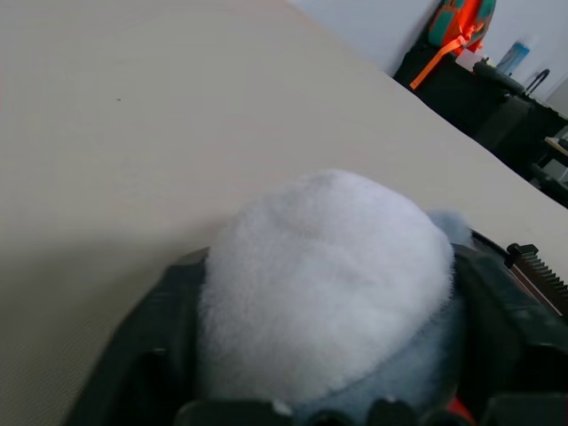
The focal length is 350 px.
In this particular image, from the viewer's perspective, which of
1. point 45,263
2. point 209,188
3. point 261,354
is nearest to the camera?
point 261,354

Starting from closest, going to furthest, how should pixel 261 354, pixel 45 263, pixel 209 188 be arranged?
pixel 261 354 → pixel 45 263 → pixel 209 188

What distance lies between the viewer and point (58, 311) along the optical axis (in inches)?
3.60

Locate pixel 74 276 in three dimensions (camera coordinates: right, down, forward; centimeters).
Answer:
(-6.0, 1.8, 10.0)

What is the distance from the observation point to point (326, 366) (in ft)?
0.188

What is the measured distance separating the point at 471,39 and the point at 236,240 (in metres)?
1.184

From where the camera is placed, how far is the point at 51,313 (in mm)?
91

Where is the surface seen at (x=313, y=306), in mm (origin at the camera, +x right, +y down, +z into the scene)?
(6, 16, 61)

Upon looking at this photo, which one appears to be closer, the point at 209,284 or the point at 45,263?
the point at 209,284

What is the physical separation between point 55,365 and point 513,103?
3.842 ft

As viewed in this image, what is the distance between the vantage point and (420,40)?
103.5cm

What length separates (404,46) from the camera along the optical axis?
1033 mm

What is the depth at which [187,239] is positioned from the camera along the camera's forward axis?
13.0cm

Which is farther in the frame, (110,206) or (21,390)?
(110,206)

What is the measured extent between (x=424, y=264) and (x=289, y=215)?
0.030 meters

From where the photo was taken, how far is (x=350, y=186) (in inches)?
3.05

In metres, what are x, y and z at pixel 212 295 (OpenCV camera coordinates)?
(-0.014, 0.016, 0.069)

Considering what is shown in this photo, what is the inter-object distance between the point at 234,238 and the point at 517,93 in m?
1.166

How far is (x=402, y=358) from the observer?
0.208 feet

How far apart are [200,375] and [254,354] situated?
0.013m

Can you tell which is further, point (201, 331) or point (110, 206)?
point (110, 206)

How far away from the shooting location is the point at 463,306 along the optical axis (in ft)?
0.248

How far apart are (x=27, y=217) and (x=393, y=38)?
1.085 metres
